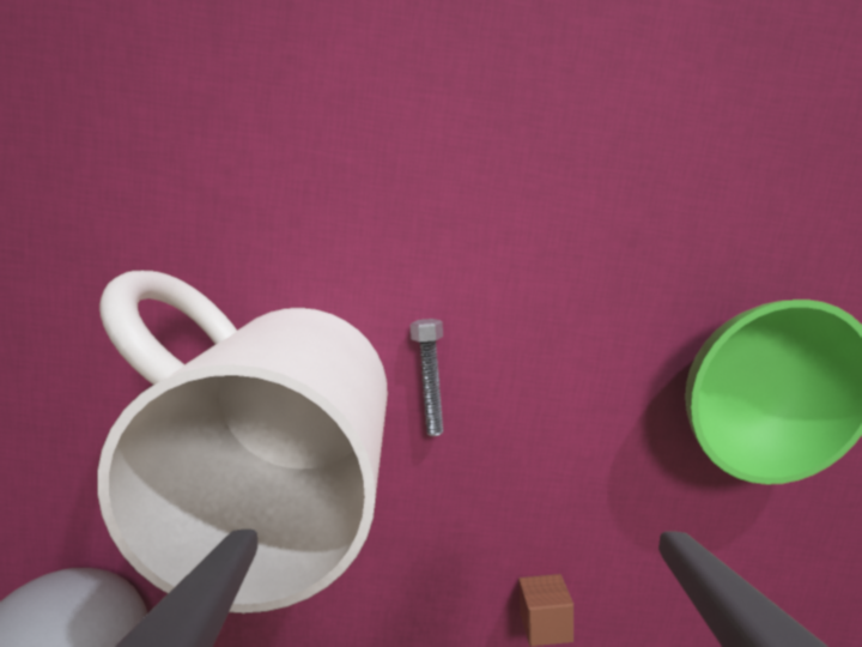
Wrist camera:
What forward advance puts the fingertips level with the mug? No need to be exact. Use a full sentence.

The approach depth from the fingertips to the mug is about 5 inches.

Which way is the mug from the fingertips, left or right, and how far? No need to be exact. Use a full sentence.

The lateral offset of the mug from the gripper fingertips is 4 inches left.

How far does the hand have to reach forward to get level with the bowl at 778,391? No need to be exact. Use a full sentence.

Along the tool axis, the bowl sits beyond the tool tip by 5 inches.

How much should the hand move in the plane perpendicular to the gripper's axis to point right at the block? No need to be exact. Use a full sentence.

Getting the TCP in line with the block takes 2 inches right and 4 inches down.

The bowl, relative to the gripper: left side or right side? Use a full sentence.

In this image, the bowl sits on the gripper's right.

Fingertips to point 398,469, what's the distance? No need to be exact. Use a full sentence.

The straight-line distance between the gripper tips and point 398,469 is 5 inches.

